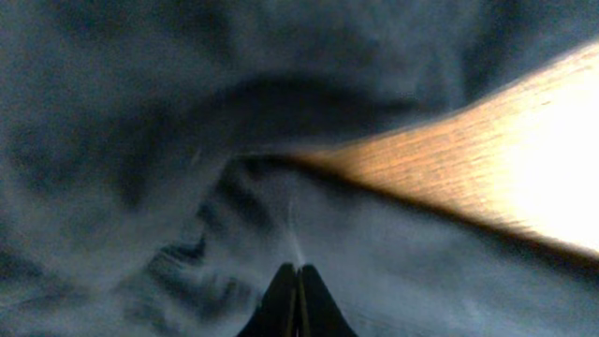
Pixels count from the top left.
From the lens, pixel (362, 266) is about 110 millimeters away.
From the lens, pixel (291, 211) is about 108 millimeters away.
The range from the camera to pixel (426, 170) is 90 millimeters.
Pixel (354, 246) appears at a camera distance of 108 millimeters.
From where the picture was taken, pixel (474, 179) is about 86 millimeters away.
The estimated depth of pixel (516, 222) from the camera is 88 millimeters.
